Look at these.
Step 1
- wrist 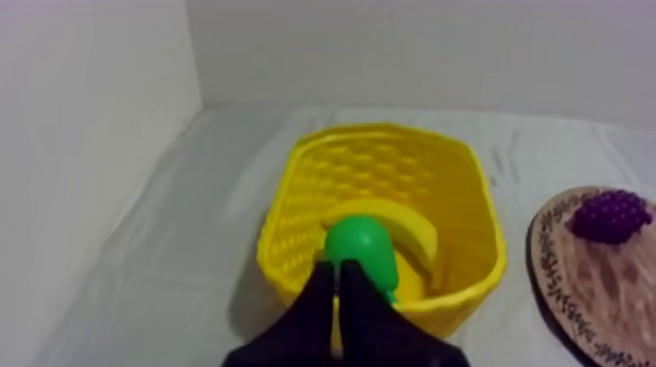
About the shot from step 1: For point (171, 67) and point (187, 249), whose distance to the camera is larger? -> point (171, 67)
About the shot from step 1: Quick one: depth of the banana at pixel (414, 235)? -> roughly 38.3 cm
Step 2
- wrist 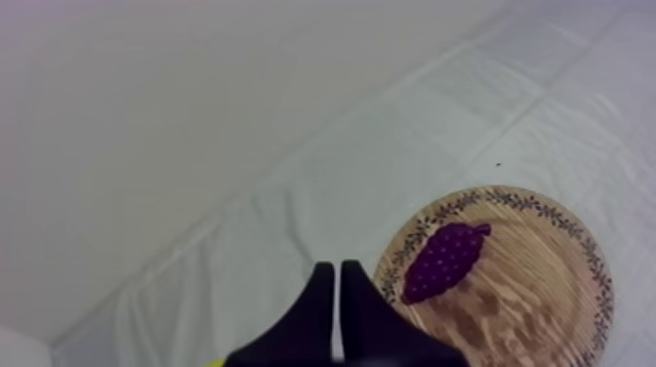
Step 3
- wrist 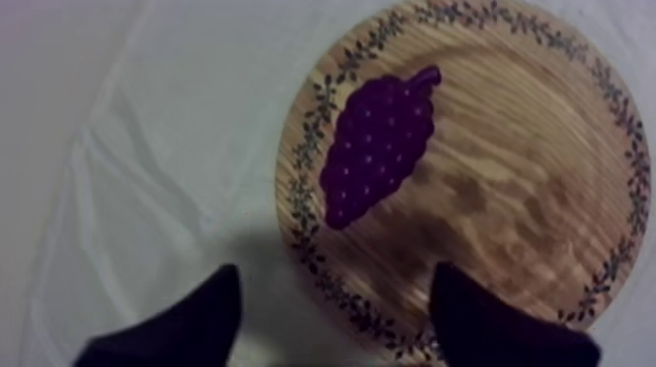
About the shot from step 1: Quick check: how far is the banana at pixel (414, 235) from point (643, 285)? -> roughly 28.0 cm
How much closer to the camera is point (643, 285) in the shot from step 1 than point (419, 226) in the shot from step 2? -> 21.9 cm
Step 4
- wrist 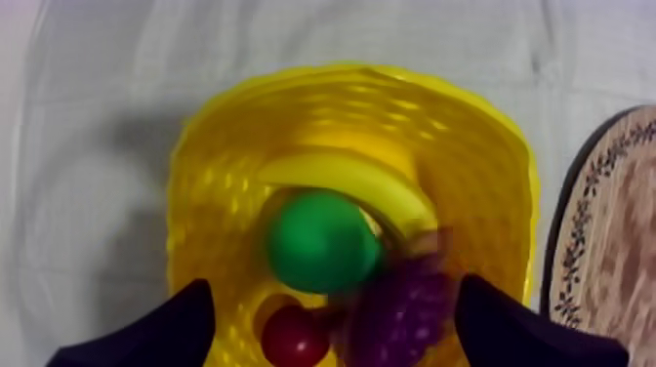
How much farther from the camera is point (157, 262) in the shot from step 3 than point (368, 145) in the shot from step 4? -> 11.4 cm
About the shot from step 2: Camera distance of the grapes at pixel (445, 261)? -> roughly 47.7 cm
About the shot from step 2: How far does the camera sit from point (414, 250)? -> roughly 50.0 cm
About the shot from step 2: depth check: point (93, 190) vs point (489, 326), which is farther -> point (93, 190)
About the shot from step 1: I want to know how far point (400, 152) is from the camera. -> roughly 41.1 cm
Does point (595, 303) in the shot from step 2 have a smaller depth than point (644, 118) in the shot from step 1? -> yes
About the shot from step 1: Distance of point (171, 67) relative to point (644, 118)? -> roughly 91.5 cm
